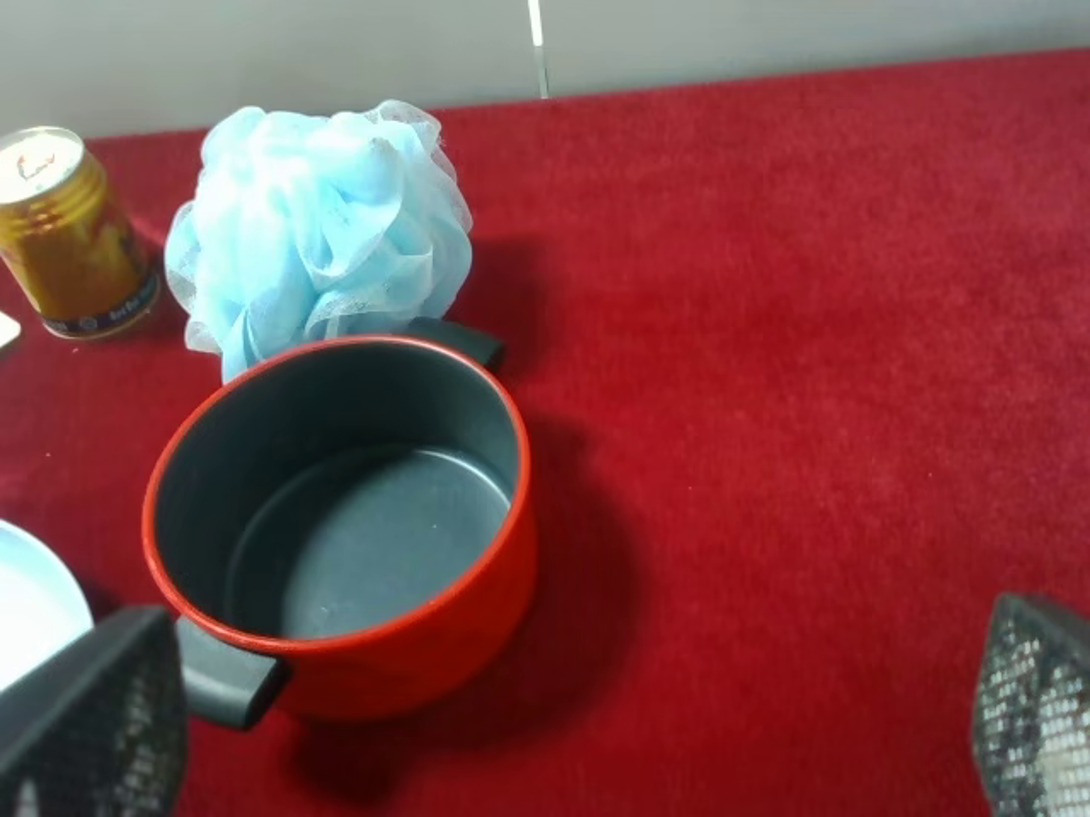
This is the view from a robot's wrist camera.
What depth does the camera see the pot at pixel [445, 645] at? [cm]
roughly 36.5 centimeters
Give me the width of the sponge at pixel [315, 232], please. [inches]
roughly 5.5 inches
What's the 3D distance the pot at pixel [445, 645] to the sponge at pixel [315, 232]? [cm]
roughly 18.8 centimeters
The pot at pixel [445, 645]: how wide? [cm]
roughly 14.1 centimeters
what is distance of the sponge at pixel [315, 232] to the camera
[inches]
roughly 17.3 inches
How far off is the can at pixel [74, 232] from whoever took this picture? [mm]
roughly 504 millimeters
